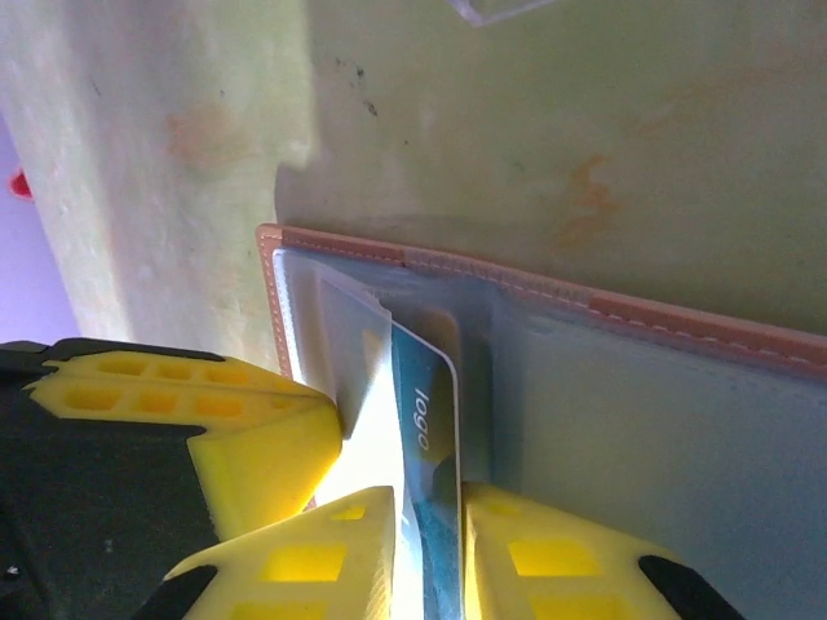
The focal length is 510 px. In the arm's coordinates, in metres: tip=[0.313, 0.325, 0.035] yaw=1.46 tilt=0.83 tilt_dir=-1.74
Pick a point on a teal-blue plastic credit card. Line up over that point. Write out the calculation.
Teal-blue plastic credit card: pixel (427, 407)
Where the gripper would land: (437, 499)
Error right in the image ≈ -0.004 m
Error up in the image ≈ 0.018 m
Image right, in the arm's axes = (cos(yaw), sin(yaw)) = (cos(1.46), sin(1.46)) = (0.111, 0.994)
Image up, in the arm's axes = (-sin(yaw), cos(yaw)) = (-0.994, 0.111)
Move = error right · image right + error up · image up = -0.004 · (0.111, 0.994) + 0.018 · (-0.994, 0.111) = (-0.018, -0.002) m
Goal = tip + move = (0.313, 0.325) + (-0.018, -0.002) = (0.295, 0.323) m
Distance to move = √((-0.018)² + (-0.002)²) = 0.018 m
Already lined up (within 0.02 m)? 0.018 < 0.02, so yes
